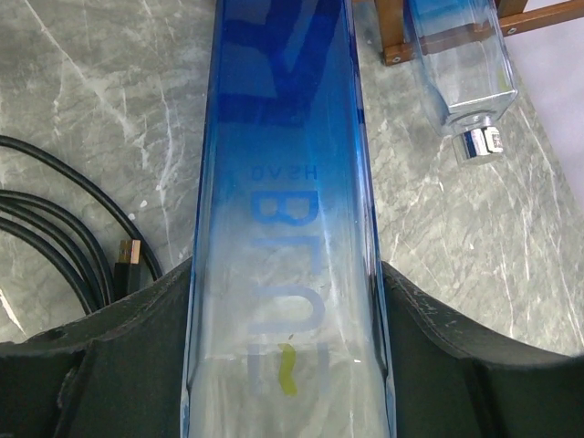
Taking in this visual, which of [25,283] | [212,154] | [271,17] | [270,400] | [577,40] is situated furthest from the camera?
[577,40]

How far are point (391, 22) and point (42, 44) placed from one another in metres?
0.25

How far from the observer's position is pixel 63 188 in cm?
21.4

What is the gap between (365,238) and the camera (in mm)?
127

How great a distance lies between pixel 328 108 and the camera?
0.480 ft

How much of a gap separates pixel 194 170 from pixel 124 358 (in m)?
0.19

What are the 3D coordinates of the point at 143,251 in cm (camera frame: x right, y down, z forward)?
(-8.3, 1.8, 22.4)

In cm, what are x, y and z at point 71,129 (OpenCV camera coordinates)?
(-12.2, -5.0, 22.3)

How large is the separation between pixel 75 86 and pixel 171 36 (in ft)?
0.24

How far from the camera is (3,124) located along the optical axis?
208mm

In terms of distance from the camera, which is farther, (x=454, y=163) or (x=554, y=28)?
(x=554, y=28)

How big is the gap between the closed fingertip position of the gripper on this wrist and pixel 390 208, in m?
0.20

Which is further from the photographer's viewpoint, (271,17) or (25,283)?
(25,283)

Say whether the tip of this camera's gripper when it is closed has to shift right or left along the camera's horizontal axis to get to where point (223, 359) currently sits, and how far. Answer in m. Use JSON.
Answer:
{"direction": "left", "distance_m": 0.021}

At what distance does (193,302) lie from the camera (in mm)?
121

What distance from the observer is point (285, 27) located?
0.533 feet

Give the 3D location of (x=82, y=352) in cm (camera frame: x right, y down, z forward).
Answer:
(-3.4, 2.2, 6.6)

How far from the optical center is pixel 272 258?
12.4cm

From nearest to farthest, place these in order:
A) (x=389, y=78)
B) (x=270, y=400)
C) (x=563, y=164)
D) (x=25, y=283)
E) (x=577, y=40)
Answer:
(x=270, y=400) < (x=25, y=283) < (x=389, y=78) < (x=577, y=40) < (x=563, y=164)

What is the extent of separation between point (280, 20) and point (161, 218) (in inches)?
5.18

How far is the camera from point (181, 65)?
0.872ft

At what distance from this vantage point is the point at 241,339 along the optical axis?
0.385 ft

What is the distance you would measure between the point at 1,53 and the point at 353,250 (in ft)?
0.72

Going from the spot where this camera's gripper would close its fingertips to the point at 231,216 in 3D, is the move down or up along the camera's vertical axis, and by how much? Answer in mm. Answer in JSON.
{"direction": "up", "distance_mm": 19}

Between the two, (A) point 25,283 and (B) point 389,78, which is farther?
(B) point 389,78

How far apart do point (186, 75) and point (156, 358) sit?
0.715ft

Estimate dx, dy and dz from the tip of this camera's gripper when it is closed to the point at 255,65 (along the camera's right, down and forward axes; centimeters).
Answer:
(-1.5, -7.8, 0.5)
